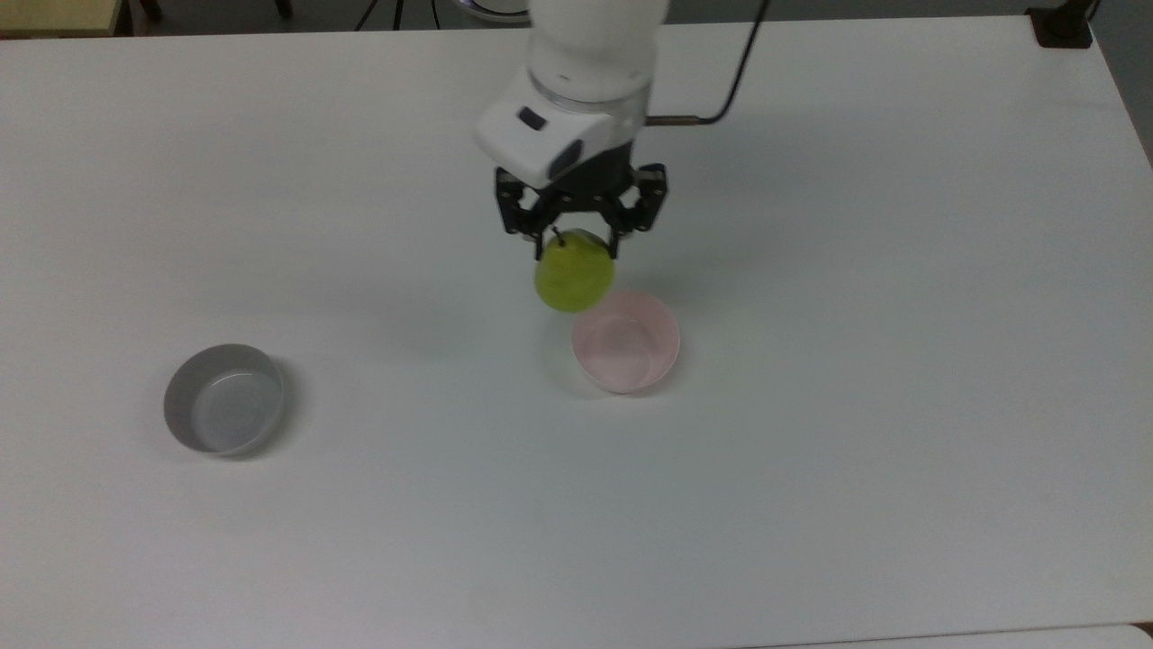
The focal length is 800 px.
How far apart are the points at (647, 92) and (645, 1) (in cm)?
8.3
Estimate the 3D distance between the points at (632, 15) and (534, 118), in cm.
9.7
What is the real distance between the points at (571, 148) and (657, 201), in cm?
14.8
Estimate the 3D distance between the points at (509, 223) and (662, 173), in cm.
13.4
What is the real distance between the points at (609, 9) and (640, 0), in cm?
1.9
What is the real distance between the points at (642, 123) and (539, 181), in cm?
9.4
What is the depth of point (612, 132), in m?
0.547
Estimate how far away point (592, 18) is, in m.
0.463
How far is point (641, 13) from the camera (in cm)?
46.9
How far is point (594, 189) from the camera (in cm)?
60.4
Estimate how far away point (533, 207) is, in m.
0.690
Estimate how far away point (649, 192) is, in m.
0.655
